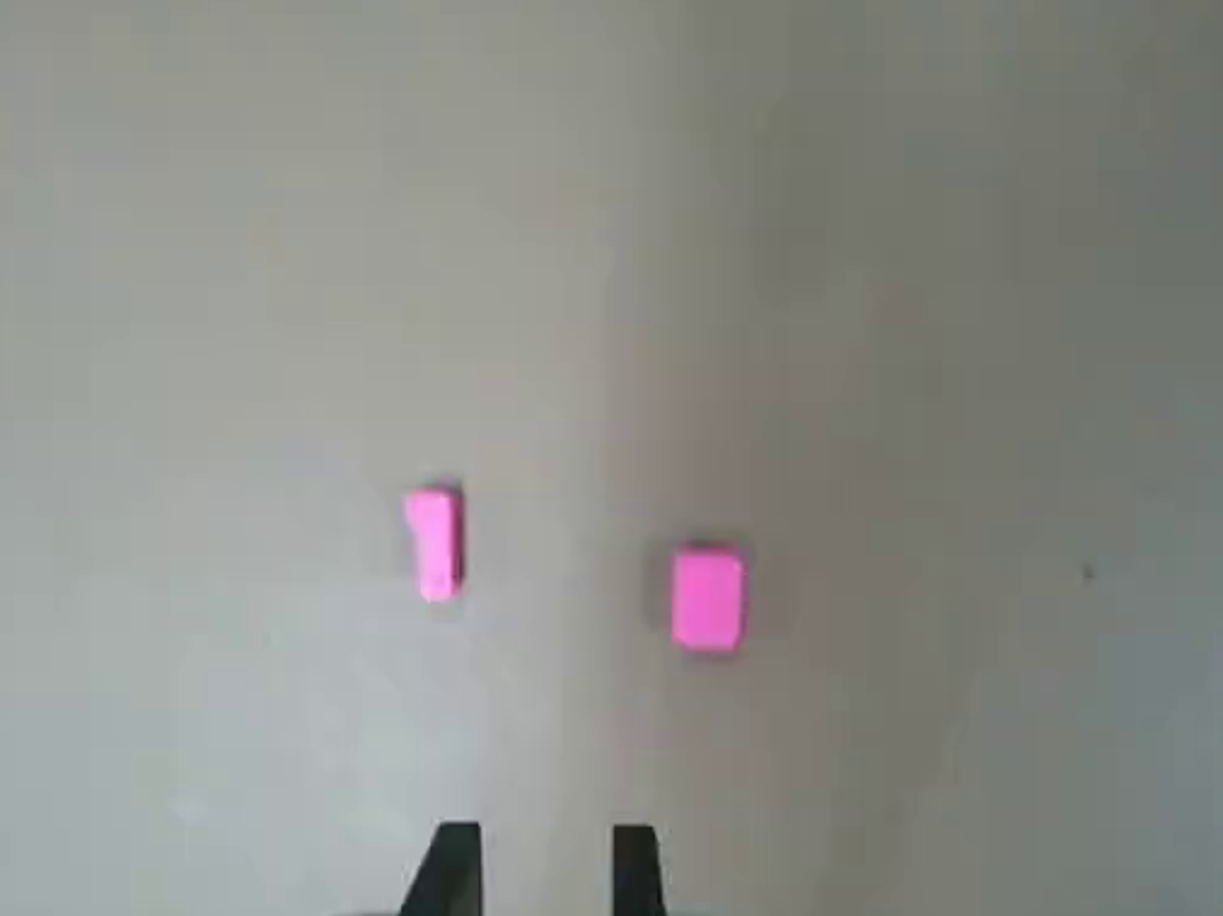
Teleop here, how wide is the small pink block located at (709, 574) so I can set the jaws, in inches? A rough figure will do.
Around 1 inch
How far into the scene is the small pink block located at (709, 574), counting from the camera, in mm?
Around 328 millimetres
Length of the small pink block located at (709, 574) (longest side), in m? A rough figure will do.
Around 0.04 metres
